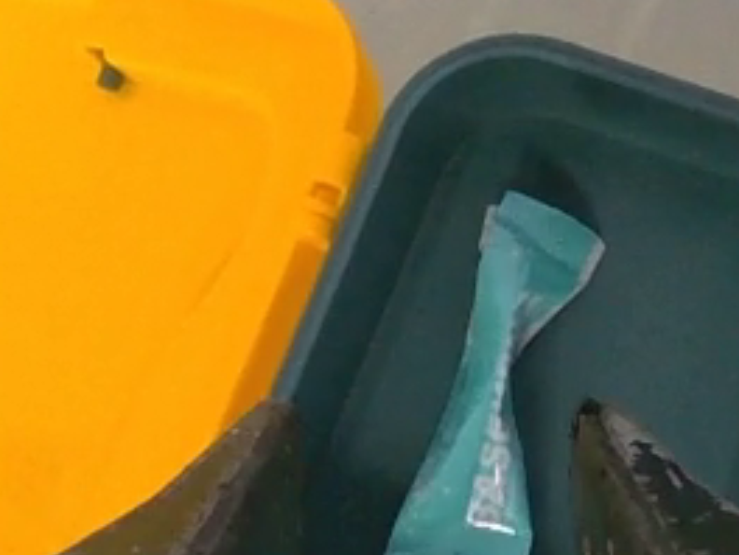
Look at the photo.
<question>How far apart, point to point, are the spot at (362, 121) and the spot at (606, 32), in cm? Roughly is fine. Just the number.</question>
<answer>13</answer>
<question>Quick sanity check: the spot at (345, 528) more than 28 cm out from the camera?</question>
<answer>no</answer>
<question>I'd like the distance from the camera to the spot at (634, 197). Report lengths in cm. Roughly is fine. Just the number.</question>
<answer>21</answer>
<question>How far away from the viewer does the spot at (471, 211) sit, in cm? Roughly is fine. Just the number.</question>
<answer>22</answer>
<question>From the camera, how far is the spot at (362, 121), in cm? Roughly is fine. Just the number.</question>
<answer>22</answer>
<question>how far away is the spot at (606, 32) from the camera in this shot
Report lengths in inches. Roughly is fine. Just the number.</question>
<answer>13</answer>
